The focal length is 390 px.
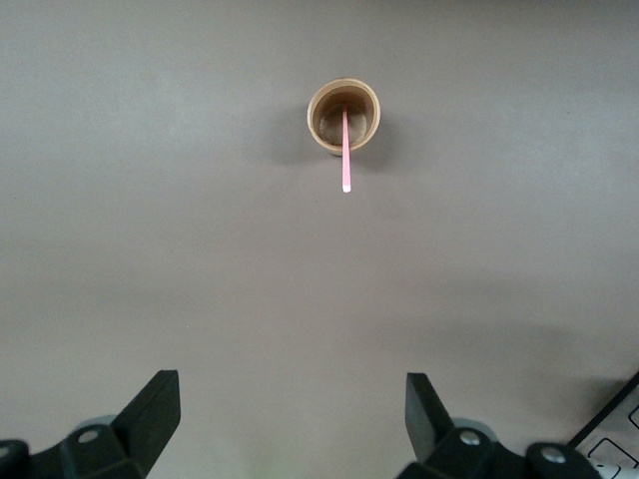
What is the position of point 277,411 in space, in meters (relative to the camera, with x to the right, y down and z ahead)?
(-0.075, 0.284, 0.641)

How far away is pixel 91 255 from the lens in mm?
606

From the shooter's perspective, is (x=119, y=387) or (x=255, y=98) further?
(x=119, y=387)

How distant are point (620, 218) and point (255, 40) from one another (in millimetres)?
590

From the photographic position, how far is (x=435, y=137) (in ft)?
1.820

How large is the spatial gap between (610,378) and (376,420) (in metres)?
0.376

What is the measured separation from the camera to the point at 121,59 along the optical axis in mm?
553

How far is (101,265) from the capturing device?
0.608m

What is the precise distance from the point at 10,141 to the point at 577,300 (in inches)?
35.33

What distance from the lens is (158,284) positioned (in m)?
0.610

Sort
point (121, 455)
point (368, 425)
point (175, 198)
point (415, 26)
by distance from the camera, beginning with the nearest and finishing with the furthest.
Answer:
point (121, 455) < point (415, 26) < point (175, 198) < point (368, 425)

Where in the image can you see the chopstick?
(344, 160)

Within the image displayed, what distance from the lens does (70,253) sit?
0.607m

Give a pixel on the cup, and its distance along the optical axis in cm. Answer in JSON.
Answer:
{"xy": [329, 120], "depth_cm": 54.8}

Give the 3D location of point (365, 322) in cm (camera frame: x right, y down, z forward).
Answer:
(6.9, 12.8, 60.7)

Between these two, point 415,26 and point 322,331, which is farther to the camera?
point 322,331

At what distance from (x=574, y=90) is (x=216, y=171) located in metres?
0.524

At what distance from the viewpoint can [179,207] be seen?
58.7cm

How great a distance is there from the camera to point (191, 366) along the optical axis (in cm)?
63.3
